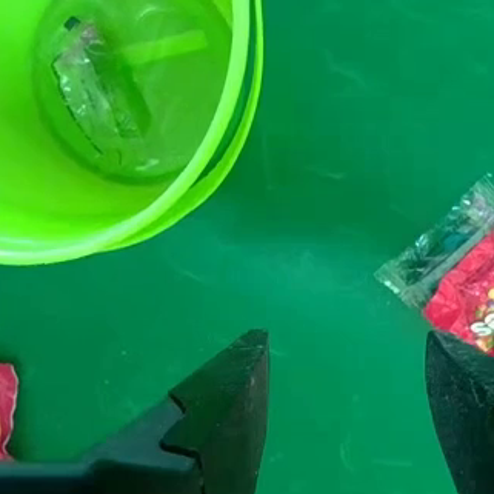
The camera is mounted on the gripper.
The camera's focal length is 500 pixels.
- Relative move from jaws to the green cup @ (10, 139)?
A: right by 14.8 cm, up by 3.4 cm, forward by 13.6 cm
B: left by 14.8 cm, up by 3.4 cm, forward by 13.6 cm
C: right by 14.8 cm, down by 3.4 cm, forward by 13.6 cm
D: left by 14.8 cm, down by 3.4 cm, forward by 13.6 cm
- B
